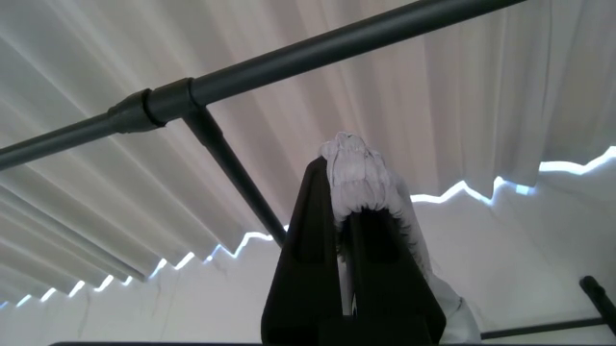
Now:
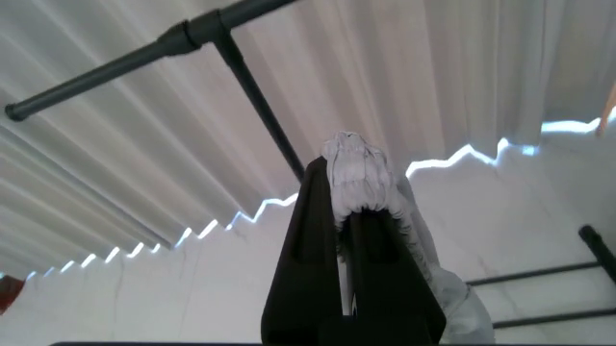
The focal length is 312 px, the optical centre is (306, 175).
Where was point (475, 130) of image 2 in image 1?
[471, 167]
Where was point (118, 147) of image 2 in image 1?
[86, 176]
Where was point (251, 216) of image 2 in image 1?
[232, 251]
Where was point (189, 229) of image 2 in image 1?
[164, 260]
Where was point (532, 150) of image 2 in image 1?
[527, 190]
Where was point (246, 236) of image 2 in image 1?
[227, 271]
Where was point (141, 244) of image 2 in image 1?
[111, 277]
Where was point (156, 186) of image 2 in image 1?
[128, 217]
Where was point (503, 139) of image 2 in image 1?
[499, 177]
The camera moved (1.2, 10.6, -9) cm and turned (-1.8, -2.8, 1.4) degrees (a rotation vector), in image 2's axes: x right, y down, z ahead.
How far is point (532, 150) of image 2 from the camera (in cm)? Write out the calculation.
Match in image 1: (527, 190)
Lens distortion: small
Corrected for the turn = (527, 190) rotated by (1.8, 2.8, -1.4) degrees = (551, 175)
Parallax in y = 175 − 150 = 25 px
Pixels from centre = 175 − 175 = 0 px
Depth = (focal length × move down − pixels from centre × move ahead) ÷ parallax = (312 × 10.6 − 0 × (-9)) ÷ 25 = (3307.2 − 0) ÷ 25 = 3307.2 ÷ 25 = 132.3 cm
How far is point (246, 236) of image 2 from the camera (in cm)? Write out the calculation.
Match in image 1: (227, 271)
Lens distortion: small
Corrected for the turn = (227, 271) rotated by (1.8, 2.8, -1.4) degrees = (246, 261)
Parallax in y = 261 − 236 = 25 px
Pixels from centre = 261 − 175 = 86 px
Depth = (focal length × move down − pixels from centre × move ahead) ÷ parallax = (312 × 10.6 − 86 × (-9)) ÷ 25 = (3307.2 − (-774)) ÷ 25 = 4081.2 ÷ 25 = 163.2 cm
